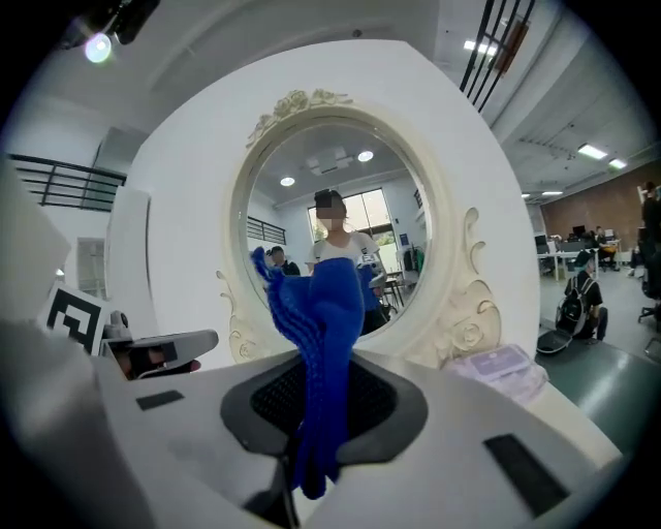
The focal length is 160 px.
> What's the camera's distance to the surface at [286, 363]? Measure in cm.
Its depth is about 7.7cm.
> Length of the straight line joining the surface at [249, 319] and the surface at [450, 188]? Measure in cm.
Estimated: 51.0cm.
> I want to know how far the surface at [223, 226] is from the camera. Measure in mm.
Looks like 358mm.
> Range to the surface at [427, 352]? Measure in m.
Somewhere near 0.252m.
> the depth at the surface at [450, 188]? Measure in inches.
8.9in or so.
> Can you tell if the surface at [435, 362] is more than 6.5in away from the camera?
yes
